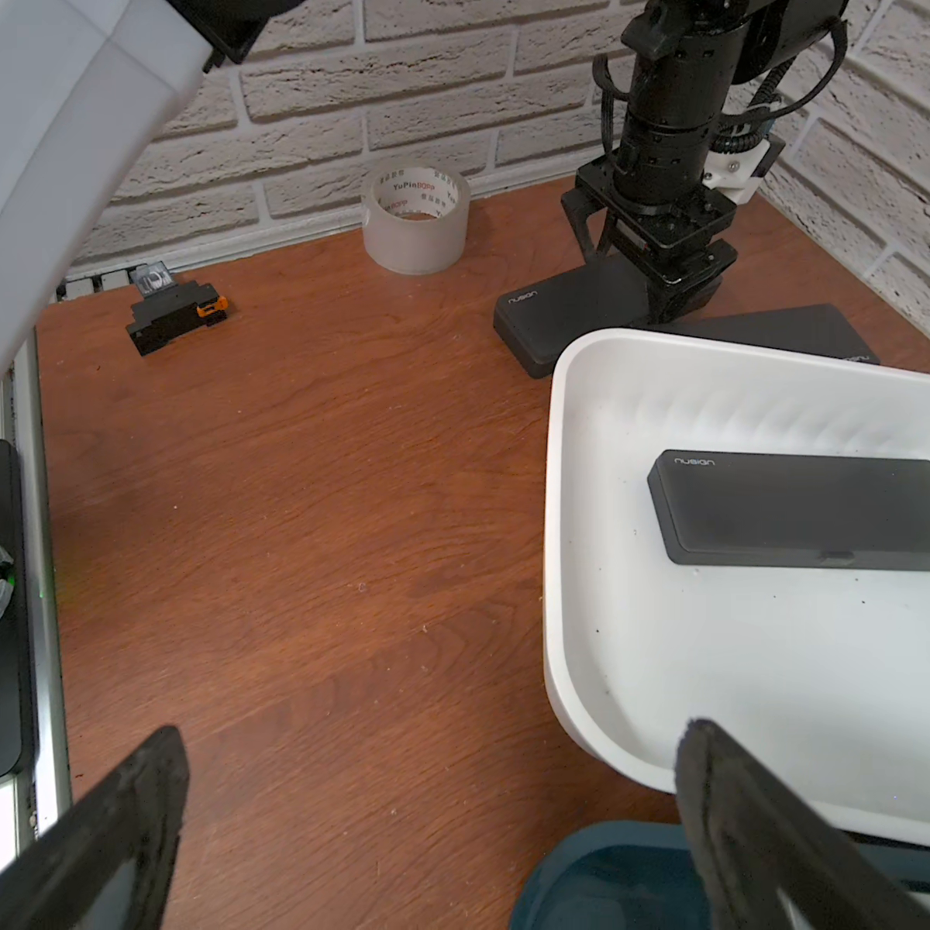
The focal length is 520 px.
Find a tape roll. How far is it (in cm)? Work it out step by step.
Pixel: (414, 201)
Edge pixels: (416, 164), (416, 274)
Span in pixels = 274 - 164 = 110 px
Physical span ≈ 10.4 cm
Depth = focal length · physical span / span in pixels = 520 · 10.4 / 110 = 49.2 cm
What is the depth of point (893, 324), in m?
0.460
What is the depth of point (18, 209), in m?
0.173
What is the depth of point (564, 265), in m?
0.486
